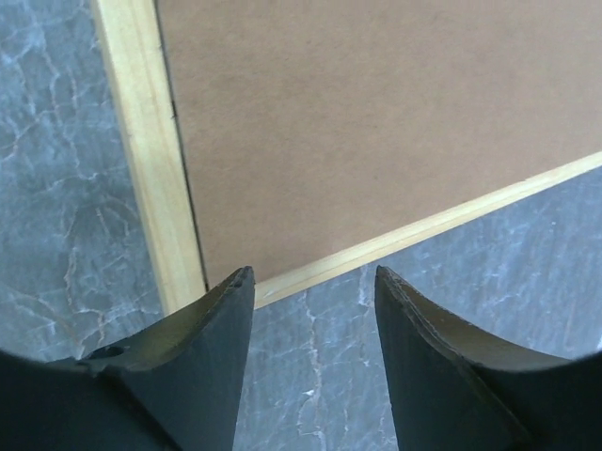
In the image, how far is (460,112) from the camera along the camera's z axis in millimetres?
217

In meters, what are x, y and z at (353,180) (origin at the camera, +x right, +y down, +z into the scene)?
(0.025, -0.021, 0.189)

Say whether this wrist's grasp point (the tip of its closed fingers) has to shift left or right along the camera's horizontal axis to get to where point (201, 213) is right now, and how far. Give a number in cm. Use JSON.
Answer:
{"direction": "left", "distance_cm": 4.2}

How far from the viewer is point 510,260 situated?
336 millimetres

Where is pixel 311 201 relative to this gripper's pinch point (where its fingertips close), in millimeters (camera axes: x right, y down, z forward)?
(0, -28, 30)

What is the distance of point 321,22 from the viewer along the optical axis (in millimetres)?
155

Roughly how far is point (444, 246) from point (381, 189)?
3.92 inches

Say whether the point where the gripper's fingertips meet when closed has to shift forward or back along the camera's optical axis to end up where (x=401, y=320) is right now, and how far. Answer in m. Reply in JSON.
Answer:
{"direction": "back", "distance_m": 0.049}

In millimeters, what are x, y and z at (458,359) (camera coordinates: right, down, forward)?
(26, 22, 64)

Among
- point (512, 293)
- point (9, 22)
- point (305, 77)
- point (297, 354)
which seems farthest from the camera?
point (512, 293)

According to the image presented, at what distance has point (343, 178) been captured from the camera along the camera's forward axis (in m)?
0.186

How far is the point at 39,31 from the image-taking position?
122mm

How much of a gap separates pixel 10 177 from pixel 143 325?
7.5 centimetres

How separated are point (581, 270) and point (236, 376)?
0.467 meters

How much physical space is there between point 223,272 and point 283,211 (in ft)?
0.115

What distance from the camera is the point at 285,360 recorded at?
0.738ft

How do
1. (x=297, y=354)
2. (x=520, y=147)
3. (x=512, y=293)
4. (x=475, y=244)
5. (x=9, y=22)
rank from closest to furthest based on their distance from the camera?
(x=9, y=22) < (x=297, y=354) < (x=520, y=147) < (x=475, y=244) < (x=512, y=293)

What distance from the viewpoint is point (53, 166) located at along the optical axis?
0.135m

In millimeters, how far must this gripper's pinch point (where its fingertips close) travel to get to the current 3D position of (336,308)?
91

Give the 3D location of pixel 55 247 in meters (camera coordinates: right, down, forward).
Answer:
(-0.085, 0.008, 0.143)

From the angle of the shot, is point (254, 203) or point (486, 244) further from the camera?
point (486, 244)

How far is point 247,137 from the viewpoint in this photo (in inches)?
6.02

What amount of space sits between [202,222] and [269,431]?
0.148 metres

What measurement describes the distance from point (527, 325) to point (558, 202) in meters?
0.133

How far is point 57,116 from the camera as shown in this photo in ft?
0.430

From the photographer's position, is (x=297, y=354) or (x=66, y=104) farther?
(x=297, y=354)

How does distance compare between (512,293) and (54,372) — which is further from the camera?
(512,293)
